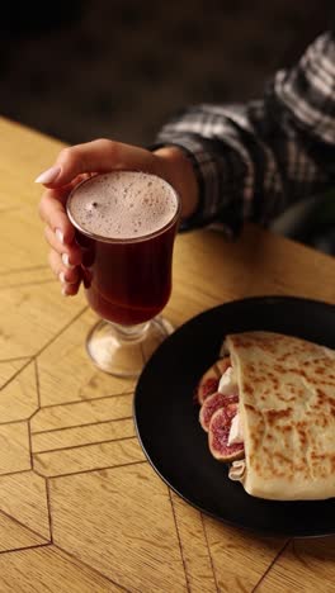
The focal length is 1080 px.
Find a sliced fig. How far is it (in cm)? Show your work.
Position in the image: (223, 433)
Edge pixels: (222, 407), (225, 460)
Size in pixels = √((225 − 222)² + (460 − 407)²) = 53 px
True size ≈ 3.6 cm
Distance = focal length × true size ÷ size in pixels = 1080 × 3.6 ÷ 53 = 73.4 cm
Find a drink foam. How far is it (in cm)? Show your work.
Position in the image: (123, 204)
Edge pixels: (67, 207), (177, 202)
Size in pixels = √((177 − 67)² + (207 − 202)²) = 110 px
True size ≈ 7.3 cm
Distance = focal length × true size ÷ size in pixels = 1080 × 7.3 ÷ 110 = 71.7 cm
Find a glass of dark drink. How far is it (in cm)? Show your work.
Position in the image: (126, 262)
Edge pixels: (123, 171), (126, 374)
Size in pixels = √((126 − 123)² + (374 − 171)²) = 203 px
True size ≈ 13.8 cm
Distance = focal length × true size ÷ size in pixels = 1080 × 13.8 ÷ 203 = 73.4 cm
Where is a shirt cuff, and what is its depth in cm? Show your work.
Position in the image: (202, 178)
Edge pixels: (185, 134), (229, 236)
Size in pixels = √((229 − 185)² + (236 − 134)²) = 111 px
True size ≈ 8.9 cm
Distance = focal length × true size ÷ size in pixels = 1080 × 8.9 ÷ 111 = 86.6 cm
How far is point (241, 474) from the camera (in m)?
0.698
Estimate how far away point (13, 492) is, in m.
0.711
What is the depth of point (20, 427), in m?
0.745
